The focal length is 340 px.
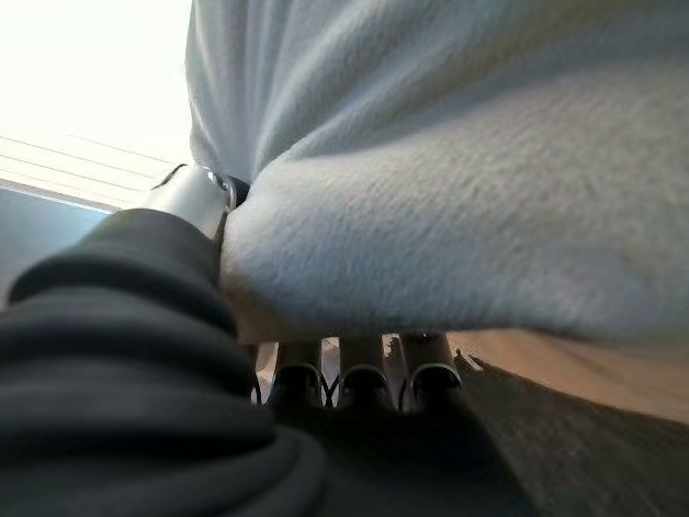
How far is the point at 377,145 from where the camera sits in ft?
0.22

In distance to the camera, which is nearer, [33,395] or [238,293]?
[33,395]

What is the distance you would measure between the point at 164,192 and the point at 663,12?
0.09m

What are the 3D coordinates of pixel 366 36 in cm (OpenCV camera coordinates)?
(0.4, -4.2, 6.3)

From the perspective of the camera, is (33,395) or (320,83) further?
(320,83)

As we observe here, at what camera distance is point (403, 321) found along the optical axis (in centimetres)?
6.8

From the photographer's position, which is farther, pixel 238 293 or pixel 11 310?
pixel 238 293

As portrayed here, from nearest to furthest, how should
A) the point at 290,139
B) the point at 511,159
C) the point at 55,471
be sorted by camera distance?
the point at 55,471
the point at 511,159
the point at 290,139

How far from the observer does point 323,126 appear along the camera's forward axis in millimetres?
74

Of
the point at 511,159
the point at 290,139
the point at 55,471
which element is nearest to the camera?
the point at 55,471

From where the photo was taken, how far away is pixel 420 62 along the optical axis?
6.2 cm

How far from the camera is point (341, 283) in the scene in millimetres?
67

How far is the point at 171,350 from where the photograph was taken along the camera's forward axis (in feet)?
0.16

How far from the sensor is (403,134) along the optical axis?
0.07 metres

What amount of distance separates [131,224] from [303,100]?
4.4 cm

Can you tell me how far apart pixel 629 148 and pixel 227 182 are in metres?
0.08

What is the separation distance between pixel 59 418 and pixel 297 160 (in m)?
0.06

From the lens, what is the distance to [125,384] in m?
0.04

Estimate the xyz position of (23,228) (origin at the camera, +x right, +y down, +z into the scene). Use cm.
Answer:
(-75.6, -7.0, 75.4)

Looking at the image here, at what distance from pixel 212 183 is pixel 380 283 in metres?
0.05

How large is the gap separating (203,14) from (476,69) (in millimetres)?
80

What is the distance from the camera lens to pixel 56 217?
0.77m

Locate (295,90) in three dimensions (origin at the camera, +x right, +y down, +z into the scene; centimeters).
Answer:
(-1.1, -3.9, 7.5)
